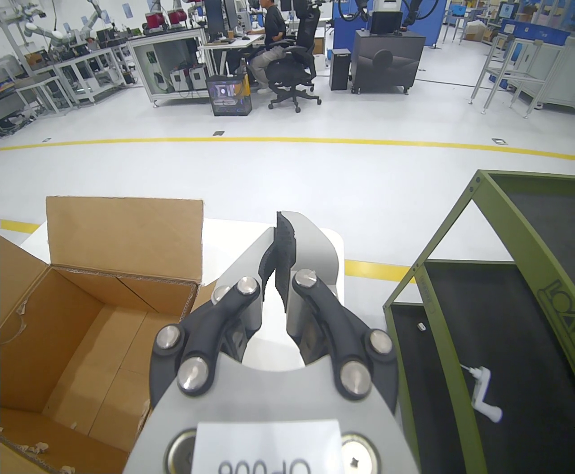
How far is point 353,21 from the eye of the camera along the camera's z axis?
3.084m

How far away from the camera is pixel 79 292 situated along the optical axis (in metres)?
0.411

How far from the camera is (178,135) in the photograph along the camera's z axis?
249.0cm

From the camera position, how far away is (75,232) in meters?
0.345

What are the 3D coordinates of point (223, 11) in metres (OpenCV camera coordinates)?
(-0.689, -2.723, 2.542)

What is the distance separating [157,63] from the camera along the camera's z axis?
2897 mm

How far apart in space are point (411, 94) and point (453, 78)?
4.150 ft

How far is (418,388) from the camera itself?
685mm

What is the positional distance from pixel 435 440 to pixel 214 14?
12.615 feet

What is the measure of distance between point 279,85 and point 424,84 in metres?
2.370

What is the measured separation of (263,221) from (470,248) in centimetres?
126.5

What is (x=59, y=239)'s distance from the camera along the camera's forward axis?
1.158ft

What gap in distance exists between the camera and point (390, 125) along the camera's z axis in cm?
227.5

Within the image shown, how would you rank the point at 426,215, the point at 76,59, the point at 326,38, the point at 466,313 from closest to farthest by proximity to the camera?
1. the point at 466,313
2. the point at 426,215
3. the point at 76,59
4. the point at 326,38

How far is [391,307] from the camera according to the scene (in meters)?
0.882

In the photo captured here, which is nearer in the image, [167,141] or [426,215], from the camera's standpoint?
[426,215]

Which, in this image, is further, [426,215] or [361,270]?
[426,215]

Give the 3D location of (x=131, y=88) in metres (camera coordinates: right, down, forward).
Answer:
(-2.953, -2.798, 4.157)

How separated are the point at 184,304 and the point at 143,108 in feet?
13.097

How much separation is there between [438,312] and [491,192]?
1.086 ft

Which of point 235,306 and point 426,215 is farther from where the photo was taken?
point 426,215

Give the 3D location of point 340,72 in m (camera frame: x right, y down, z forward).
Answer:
(0.876, -2.224, 2.974)

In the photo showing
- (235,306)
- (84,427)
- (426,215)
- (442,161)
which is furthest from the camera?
(442,161)
